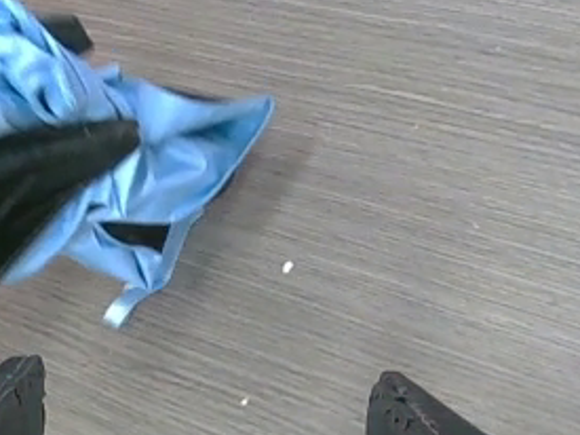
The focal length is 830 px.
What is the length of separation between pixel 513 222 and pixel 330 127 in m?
0.092

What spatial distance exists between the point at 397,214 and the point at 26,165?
0.182 meters

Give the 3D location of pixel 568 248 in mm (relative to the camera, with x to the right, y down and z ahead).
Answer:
(111, 13, 341)

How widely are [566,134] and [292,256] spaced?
0.125 meters

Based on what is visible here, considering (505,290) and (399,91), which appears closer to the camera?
(505,290)

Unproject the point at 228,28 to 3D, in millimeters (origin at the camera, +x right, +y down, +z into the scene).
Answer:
(-31, -93, 416)

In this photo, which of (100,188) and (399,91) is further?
(399,91)

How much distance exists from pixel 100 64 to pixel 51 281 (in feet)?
0.383

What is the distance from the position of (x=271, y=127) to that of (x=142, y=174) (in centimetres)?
12.0

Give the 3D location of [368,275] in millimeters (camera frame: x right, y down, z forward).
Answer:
(33, 25, 358)

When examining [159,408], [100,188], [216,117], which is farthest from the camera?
[159,408]

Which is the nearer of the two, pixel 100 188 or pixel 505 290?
pixel 100 188

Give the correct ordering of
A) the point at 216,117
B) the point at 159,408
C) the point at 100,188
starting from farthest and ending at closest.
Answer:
the point at 159,408, the point at 216,117, the point at 100,188

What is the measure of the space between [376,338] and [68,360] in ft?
0.476

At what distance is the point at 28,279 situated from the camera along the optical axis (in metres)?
0.399

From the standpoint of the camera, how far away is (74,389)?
0.374 metres

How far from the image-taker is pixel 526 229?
13.70 inches

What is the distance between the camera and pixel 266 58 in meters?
0.406

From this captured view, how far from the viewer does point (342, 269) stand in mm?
361

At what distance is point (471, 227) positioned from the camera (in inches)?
13.93

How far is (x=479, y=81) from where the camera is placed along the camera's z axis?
1.227 ft

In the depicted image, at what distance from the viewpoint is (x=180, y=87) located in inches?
16.24

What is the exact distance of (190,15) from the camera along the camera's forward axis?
42.5 cm
